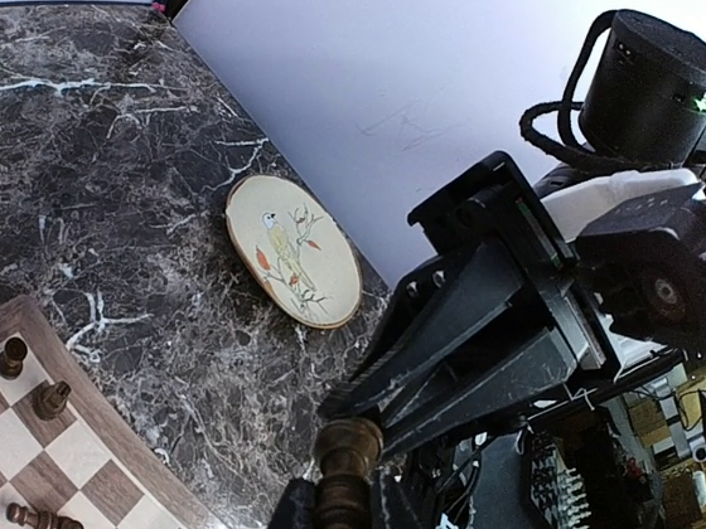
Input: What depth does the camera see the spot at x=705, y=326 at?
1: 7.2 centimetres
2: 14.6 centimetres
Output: 1
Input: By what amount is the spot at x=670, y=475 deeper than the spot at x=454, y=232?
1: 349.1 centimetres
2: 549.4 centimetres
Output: 1
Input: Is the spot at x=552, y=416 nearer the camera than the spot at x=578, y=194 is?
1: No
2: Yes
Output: 1
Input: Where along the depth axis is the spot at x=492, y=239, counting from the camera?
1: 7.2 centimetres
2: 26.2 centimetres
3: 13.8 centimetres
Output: 3
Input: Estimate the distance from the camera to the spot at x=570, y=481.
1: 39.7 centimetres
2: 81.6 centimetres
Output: 2
